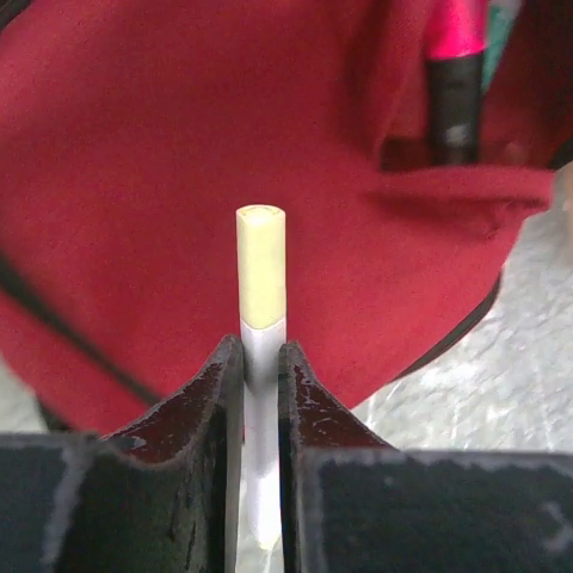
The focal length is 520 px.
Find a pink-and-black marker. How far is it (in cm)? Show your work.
Location: (454, 35)
Endpoints: (428, 80), (481, 83)
Apparent size = √((481 - 428)² + (83 - 80)²) = 53 px
True size ≈ 2.6 cm
Depth = focal length · true size / apparent size = 520 · 2.6 / 53 = 25.5 cm
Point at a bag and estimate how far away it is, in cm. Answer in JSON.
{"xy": [130, 116], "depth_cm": 19.8}
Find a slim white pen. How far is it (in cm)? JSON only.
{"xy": [257, 217], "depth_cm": 12.3}
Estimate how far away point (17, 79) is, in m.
0.17
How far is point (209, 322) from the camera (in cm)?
24.4
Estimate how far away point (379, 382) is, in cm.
28.3
